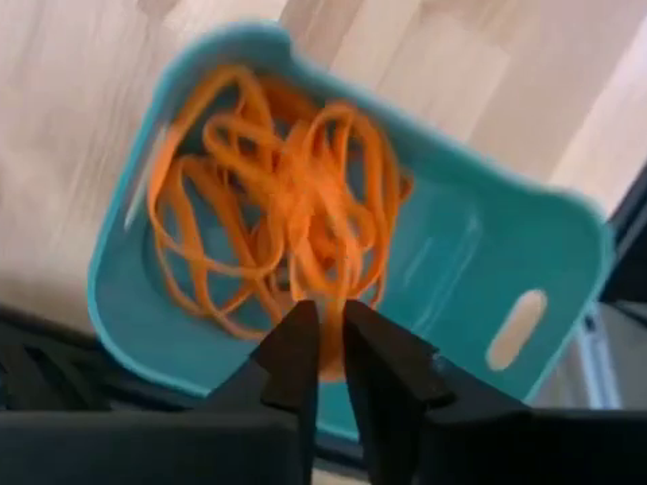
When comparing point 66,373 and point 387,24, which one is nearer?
point 66,373

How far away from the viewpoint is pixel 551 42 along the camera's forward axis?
0.629 feet

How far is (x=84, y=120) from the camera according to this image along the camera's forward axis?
15.4 cm

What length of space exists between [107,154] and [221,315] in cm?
7.5

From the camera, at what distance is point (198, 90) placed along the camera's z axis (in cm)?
12.3

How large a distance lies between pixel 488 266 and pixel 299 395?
0.154m

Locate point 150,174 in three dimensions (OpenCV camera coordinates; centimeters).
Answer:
(-5.1, -2.0, 12.4)

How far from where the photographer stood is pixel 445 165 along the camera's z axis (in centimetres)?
17.1

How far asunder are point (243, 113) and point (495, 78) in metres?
0.113

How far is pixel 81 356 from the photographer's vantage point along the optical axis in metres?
0.162

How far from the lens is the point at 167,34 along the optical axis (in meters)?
0.153

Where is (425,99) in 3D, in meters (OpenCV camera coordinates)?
(0.041, -0.059, 0.185)

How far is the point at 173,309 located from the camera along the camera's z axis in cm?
15.4

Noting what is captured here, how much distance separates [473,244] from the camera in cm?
20.4

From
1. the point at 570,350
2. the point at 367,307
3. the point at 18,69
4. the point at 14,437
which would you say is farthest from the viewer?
the point at 570,350

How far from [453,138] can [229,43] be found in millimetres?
116

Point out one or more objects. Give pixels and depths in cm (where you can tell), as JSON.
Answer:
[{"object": "teal basket", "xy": [484, 256], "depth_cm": 19.9}, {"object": "orange rubber band strand", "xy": [332, 315]}]

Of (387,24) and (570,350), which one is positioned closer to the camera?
(387,24)
